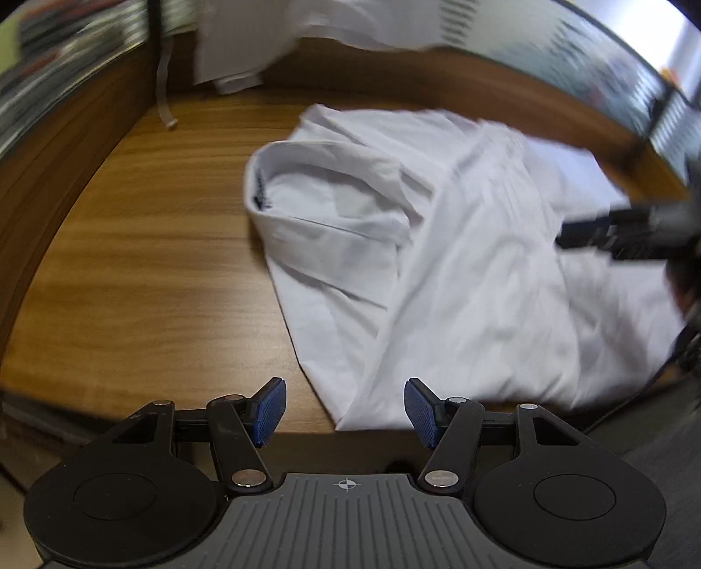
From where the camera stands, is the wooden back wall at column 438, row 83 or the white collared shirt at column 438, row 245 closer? the white collared shirt
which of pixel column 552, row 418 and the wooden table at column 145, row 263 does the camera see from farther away the wooden table at column 145, row 263
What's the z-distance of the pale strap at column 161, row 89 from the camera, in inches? ~17.3 inches
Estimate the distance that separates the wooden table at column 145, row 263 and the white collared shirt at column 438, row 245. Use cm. ~29.2 centimetres
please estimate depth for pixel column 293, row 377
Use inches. ~9.4 inches
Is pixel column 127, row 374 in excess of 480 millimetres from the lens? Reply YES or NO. NO
